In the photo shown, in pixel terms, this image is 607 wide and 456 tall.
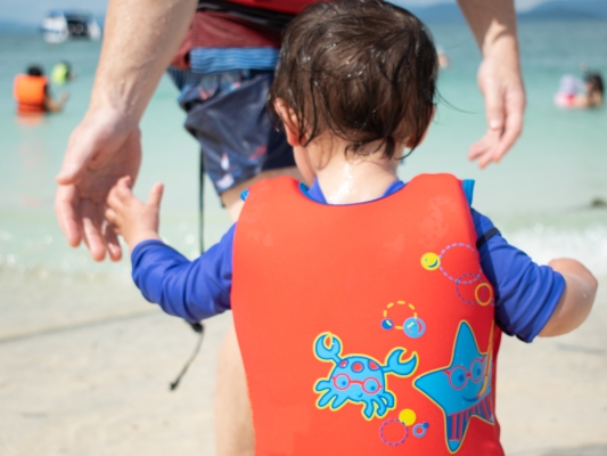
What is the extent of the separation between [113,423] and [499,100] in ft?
5.69

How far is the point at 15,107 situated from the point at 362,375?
1333 cm

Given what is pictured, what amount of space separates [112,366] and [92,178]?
61.2 inches

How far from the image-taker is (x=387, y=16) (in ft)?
4.22

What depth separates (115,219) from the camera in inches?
61.9

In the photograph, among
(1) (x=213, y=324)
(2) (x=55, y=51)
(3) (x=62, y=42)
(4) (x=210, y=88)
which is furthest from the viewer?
(3) (x=62, y=42)

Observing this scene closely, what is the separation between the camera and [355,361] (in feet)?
3.78

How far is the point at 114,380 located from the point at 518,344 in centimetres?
175

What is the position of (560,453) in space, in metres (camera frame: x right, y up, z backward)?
(0.85, -0.74, -2.30)

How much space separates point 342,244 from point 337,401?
0.26 metres

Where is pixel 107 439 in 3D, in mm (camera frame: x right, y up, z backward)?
(-682, -736, -2431)

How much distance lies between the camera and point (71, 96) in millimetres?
15325

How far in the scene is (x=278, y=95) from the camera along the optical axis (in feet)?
4.51

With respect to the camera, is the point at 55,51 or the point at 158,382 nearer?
the point at 158,382

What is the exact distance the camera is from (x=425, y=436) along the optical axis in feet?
3.77

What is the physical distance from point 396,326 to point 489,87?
1.03 m

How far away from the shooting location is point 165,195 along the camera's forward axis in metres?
6.90

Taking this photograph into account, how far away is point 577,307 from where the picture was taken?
4.03ft

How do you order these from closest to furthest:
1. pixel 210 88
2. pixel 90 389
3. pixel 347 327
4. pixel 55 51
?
1. pixel 347 327
2. pixel 210 88
3. pixel 90 389
4. pixel 55 51

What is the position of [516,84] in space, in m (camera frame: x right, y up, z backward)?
(0.59, 0.40, -1.93)

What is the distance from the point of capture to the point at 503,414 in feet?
8.36

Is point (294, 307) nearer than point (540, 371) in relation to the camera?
Yes

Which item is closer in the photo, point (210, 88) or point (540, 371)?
point (210, 88)
